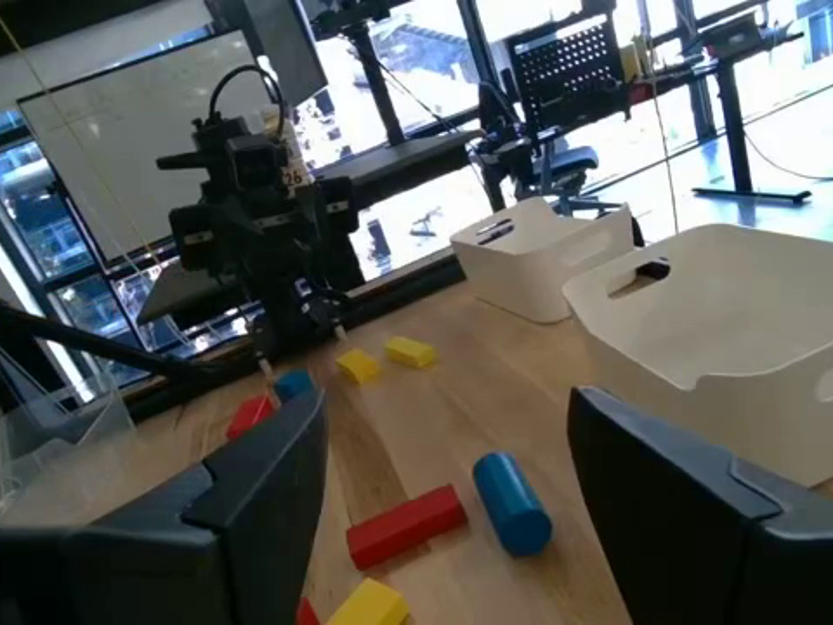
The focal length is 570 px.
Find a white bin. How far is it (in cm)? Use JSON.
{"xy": [774, 348], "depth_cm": 40.1}
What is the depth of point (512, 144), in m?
2.520
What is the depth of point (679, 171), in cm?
367.9
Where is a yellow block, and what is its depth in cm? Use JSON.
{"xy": [408, 349], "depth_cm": 60.6}
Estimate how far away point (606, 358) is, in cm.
39.6
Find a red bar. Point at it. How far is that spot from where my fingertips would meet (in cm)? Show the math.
Where the fingertips would meet: at (456, 409), depth ≈ 10.9 cm
Red bar: at (393, 532), depth ≈ 35.1 cm
Forward = object depth - fingertip depth = 35.1 - 10.9 = 24.2 cm
Right of the fingertips ≈ -1.6 cm
Down from the fingertips ≈ 11.8 cm
Straight-line distance = √(forward² + right² + down²) = √(24.2² + (-1.6)² + 11.8²) = 27.0 cm
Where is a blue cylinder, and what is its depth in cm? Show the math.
Location: (519, 519)
Opposite edges: (487, 455), (536, 553)
Apparent size = √((536 - 487)² + (553 - 455)²) = 110 px
Actual size ≈ 6.4 cm
Depth = focal length · actual size / apparent size = 570 · 6.4 / 110 = 33.2 cm
